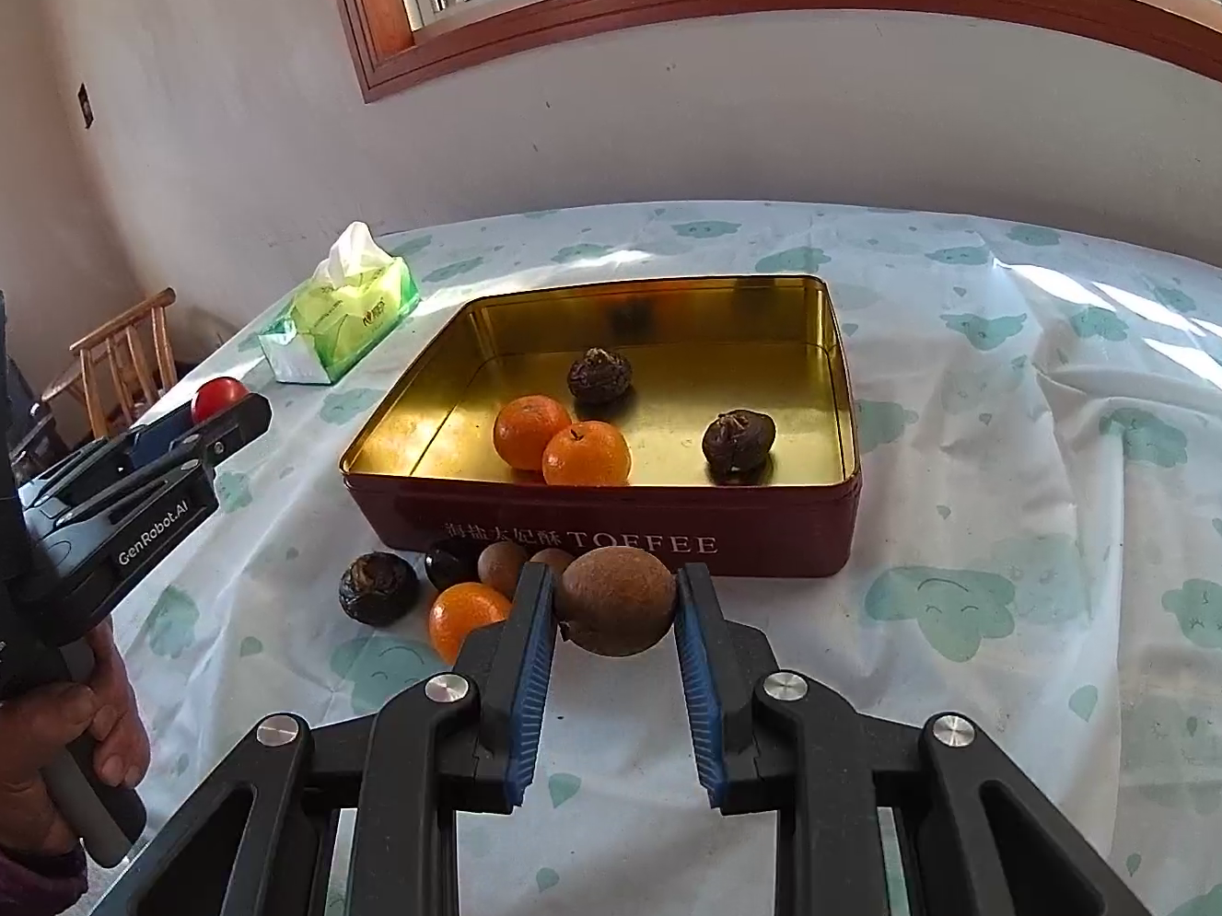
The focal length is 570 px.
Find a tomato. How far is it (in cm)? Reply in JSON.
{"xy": [216, 393], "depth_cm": 20.4}
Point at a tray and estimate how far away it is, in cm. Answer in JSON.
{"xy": [708, 347], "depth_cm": 36.0}
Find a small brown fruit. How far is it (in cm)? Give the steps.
Pixel: (600, 376)
Opposite edges: (568, 376), (631, 376)
Size in the image = 631 - 568 = 63 px
True size ~ 3.7 cm
Distance = focal length * true size / size in the image = 570 * 3.7 / 63 = 33.5 cm
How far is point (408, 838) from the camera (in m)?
0.05
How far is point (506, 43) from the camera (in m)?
0.66
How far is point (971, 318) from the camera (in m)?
0.33
